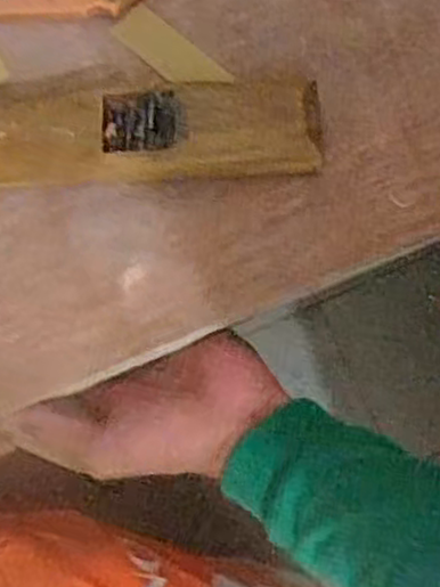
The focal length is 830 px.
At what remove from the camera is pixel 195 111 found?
49.0 cm

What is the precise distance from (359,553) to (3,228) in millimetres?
275

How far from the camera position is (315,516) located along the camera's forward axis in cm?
41.8

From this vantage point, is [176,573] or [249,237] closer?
[249,237]

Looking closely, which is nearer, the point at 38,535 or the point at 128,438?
the point at 128,438

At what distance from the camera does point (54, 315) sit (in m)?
0.491

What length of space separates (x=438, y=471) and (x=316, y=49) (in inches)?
10.74

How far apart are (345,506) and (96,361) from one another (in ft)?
0.537

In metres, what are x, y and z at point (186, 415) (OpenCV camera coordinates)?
(-0.018, 0.066, 0.466)

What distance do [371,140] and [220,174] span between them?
0.320 ft

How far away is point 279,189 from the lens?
0.502 metres

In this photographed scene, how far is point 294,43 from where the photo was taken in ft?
1.745

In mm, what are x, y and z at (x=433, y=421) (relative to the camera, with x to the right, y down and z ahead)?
(349, 207, 1376)

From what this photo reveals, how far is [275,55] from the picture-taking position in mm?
532

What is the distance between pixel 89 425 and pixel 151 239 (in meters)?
0.112

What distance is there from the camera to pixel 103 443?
1.525ft

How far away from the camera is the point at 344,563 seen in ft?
1.339

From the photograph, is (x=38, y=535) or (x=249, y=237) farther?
(x=38, y=535)

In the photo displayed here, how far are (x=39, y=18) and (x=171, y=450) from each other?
292 mm

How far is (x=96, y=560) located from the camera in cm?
75.3

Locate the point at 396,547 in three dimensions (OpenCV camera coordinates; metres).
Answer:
(0.083, 0.118, 0.400)
